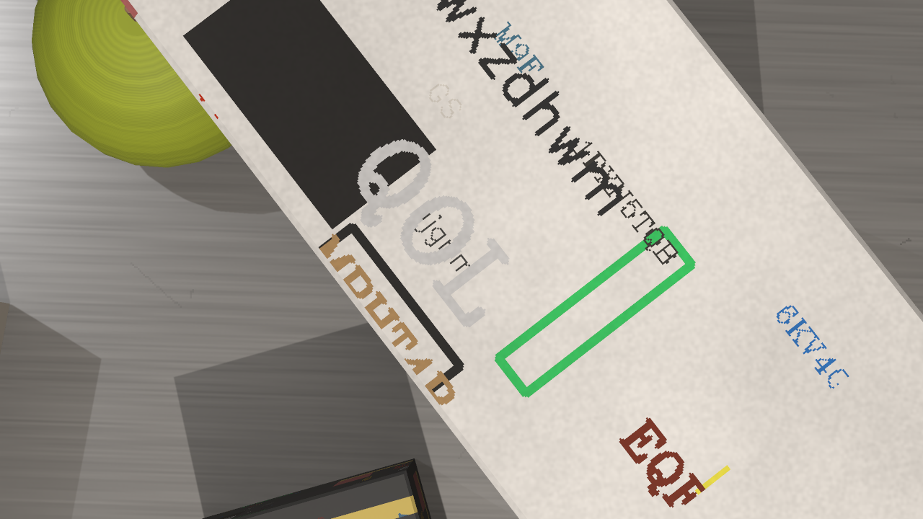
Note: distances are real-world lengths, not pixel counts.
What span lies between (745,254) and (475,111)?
0.128ft

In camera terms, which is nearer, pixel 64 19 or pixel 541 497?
pixel 541 497

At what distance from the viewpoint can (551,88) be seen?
21.0 centimetres

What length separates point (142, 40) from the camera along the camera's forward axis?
0.43 meters

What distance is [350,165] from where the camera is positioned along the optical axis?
0.688ft

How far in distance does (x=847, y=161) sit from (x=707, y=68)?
300mm

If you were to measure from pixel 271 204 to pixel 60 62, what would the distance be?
0.08m

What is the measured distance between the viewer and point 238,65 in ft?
0.69

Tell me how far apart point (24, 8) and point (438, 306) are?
1.091 ft

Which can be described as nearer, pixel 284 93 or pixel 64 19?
pixel 284 93

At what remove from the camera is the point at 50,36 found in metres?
0.44

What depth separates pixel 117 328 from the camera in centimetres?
49.4

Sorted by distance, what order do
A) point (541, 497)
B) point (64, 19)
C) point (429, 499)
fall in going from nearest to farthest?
point (541, 497), point (64, 19), point (429, 499)

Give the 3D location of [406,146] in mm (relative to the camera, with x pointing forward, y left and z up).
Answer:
(210, 7, 14)

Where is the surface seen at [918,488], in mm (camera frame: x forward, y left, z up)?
(206, -58, -29)

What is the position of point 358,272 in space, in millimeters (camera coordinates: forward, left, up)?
(208, 13, -2)

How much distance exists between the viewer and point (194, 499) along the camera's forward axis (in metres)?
0.49

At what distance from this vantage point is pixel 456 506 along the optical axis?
49.0 cm

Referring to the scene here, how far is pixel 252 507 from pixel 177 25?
0.27 metres

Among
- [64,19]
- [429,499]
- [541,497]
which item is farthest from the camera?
[429,499]

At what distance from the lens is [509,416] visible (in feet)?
0.68

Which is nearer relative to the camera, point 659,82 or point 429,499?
point 659,82

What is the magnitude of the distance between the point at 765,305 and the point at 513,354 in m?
0.03
